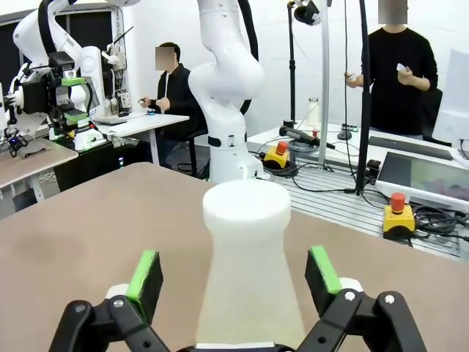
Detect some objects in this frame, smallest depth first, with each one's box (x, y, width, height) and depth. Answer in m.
white translucent plastic bottle: [196, 180, 110, 168], 0.151 m
flat screen monitor: [377, 153, 92, 59], 0.709 m
black keyboard: [369, 136, 85, 25], 1.000 m
white translucent plastic bottle: [306, 98, 15, 32], 1.391 m
white translucent plastic bottle: [103, 99, 9, 18], 2.451 m
white translucent plastic bottle: [110, 97, 9, 19], 2.535 m
black chair: [180, 126, 28, 51], 2.766 m

